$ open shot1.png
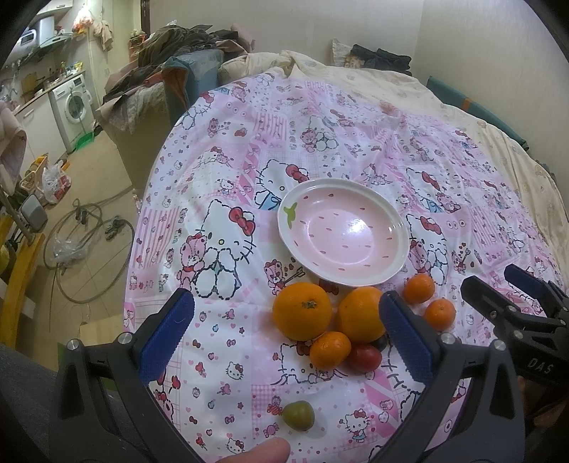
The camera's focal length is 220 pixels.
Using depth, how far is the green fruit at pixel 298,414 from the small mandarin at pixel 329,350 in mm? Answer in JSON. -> {"estimate_mm": 70}
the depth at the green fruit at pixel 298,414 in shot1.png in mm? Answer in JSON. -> {"estimate_mm": 140}
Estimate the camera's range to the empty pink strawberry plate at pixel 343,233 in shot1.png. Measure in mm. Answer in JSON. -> {"estimate_mm": 326}
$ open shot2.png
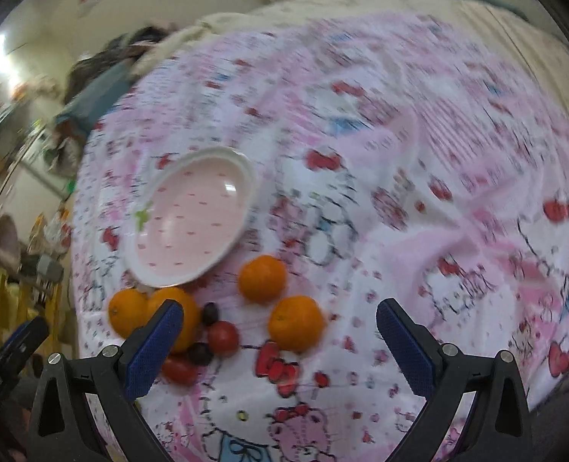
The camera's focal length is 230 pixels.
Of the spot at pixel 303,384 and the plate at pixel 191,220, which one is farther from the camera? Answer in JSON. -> {"estimate": "plate at pixel 191,220"}
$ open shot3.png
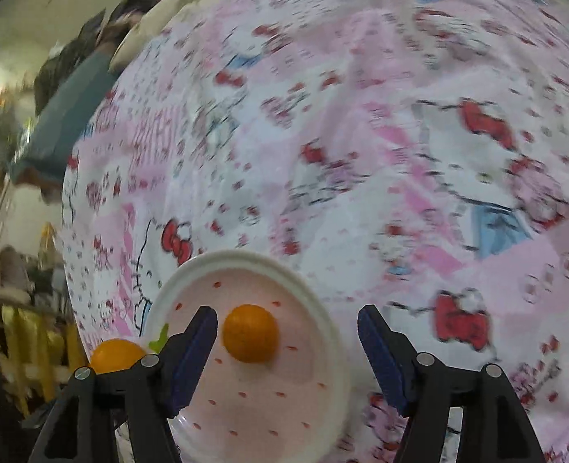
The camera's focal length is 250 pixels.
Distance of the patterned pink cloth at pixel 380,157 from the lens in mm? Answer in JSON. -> {"estimate_mm": 184}
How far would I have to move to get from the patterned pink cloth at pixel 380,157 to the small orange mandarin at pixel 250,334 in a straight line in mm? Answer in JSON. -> {"estimate_mm": 164}
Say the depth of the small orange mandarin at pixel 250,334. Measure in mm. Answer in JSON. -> {"estimate_mm": 165}
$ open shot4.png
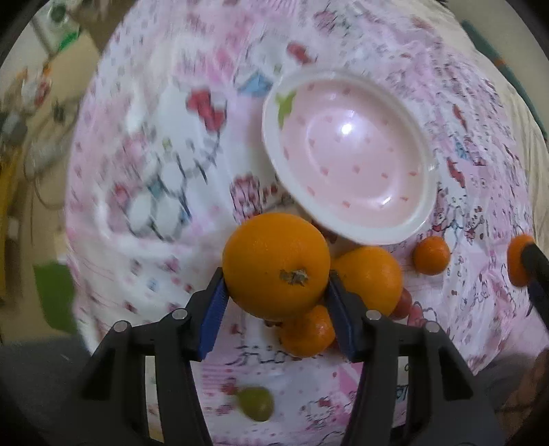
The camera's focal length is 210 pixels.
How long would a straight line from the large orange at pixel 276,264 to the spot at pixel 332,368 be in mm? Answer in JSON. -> {"estimate_mm": 138}
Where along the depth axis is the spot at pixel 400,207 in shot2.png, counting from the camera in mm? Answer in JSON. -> {"estimate_mm": 211}
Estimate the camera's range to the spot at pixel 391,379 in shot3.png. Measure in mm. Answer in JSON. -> {"estimate_mm": 69}
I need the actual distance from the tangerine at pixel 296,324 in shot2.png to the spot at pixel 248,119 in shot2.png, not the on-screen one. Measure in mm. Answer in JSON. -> {"estimate_mm": 307}
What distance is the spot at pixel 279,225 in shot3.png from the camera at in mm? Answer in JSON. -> {"estimate_mm": 206}
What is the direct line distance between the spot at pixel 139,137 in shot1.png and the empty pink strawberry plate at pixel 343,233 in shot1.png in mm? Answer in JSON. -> {"estimate_mm": 759}
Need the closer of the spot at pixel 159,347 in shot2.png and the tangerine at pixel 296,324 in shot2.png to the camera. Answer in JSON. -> {"estimate": "spot at pixel 159,347 in shot2.png"}
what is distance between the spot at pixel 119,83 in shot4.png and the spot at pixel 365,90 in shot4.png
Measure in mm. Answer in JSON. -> {"estimate_mm": 304}
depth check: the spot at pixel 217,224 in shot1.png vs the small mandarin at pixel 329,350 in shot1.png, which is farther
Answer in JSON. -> {"estimate": "spot at pixel 217,224 in shot1.png"}
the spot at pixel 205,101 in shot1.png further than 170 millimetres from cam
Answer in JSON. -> {"estimate": true}
